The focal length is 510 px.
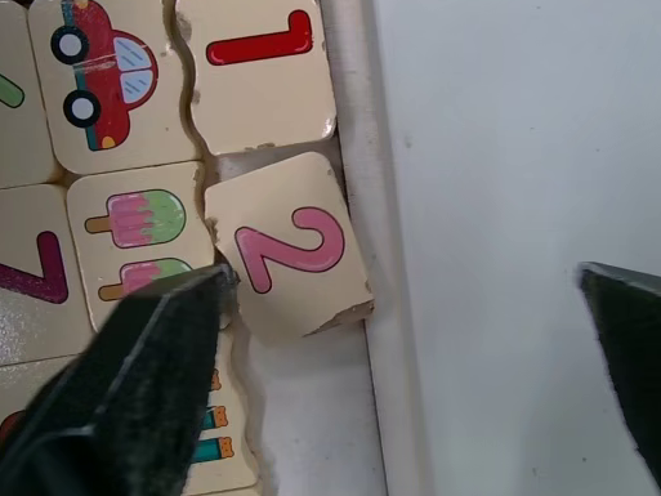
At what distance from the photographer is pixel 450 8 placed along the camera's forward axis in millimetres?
102

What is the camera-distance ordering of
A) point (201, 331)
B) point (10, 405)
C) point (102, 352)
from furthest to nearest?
point (10, 405)
point (201, 331)
point (102, 352)

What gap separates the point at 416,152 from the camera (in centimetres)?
10.7

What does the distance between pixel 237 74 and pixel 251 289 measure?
0.140ft

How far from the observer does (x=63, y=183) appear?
0.103 m

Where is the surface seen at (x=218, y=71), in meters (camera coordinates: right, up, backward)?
(-0.022, 0.034, -0.099)

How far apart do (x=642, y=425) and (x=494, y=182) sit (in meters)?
0.054

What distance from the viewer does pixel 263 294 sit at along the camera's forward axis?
105 mm

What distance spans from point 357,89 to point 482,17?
0.098 feet

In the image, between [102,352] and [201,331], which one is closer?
[102,352]

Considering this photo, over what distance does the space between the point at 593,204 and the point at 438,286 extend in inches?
1.52

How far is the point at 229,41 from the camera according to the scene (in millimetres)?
99

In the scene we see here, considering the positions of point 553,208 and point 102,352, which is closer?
point 102,352

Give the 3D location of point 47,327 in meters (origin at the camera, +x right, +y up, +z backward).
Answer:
(-0.059, -0.017, -0.107)

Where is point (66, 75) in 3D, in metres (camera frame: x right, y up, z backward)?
(-0.051, 0.033, -0.100)

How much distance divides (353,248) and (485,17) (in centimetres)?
5.5

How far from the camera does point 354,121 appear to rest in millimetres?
103

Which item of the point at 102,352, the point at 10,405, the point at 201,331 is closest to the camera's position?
the point at 102,352

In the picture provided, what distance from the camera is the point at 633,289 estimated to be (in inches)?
3.19

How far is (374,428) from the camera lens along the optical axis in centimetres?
11.4

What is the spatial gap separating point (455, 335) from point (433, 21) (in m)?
0.067

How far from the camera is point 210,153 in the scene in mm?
104

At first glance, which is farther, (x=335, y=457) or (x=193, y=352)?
(x=335, y=457)
